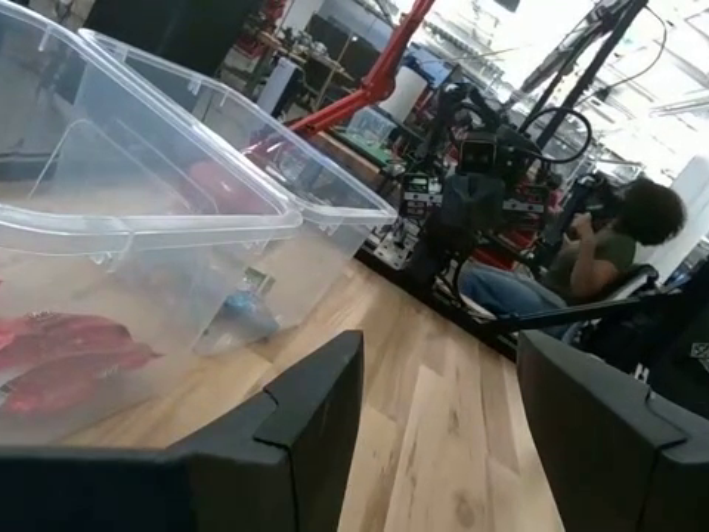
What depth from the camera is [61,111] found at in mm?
368

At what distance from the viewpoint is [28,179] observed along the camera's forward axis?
16.55 inches

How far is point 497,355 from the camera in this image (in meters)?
0.724

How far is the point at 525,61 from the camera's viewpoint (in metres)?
4.837

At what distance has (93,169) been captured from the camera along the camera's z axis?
37.9cm

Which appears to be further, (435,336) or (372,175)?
(372,175)

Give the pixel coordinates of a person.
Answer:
[594, 244]

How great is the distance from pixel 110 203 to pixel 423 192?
0.352 m

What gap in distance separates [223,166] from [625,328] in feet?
2.202

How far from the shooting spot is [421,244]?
75.0cm

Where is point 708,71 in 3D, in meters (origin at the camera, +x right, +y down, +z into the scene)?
(3.309, -1.826, 4.130)

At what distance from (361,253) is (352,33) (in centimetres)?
444.3

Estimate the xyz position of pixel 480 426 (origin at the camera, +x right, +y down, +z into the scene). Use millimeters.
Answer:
(137, 174, 505)

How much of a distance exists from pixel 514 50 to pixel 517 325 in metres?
4.962

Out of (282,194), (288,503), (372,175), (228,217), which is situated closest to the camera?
(288,503)

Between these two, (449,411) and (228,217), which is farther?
(449,411)

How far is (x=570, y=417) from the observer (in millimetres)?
77

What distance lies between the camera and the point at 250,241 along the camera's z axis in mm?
239
